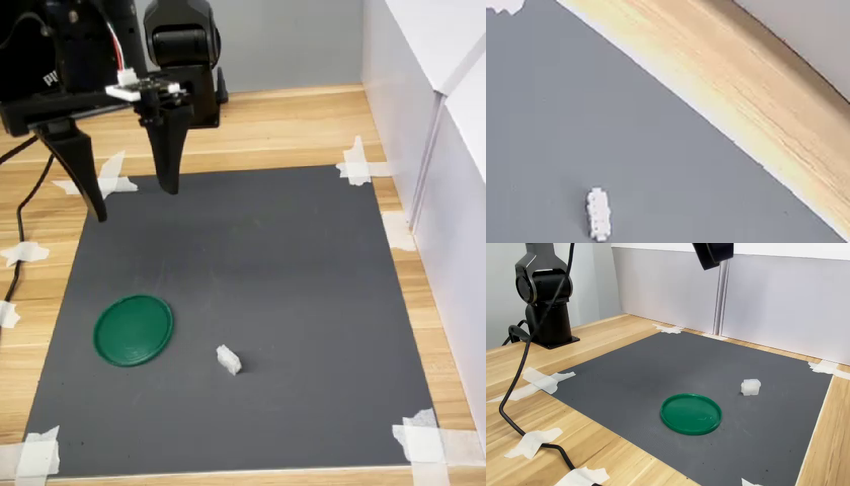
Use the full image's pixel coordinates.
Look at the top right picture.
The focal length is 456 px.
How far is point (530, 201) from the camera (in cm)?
26.3
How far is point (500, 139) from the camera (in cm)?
27.0
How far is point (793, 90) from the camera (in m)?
0.329
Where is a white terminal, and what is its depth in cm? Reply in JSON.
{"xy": [600, 215], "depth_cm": 25.7}
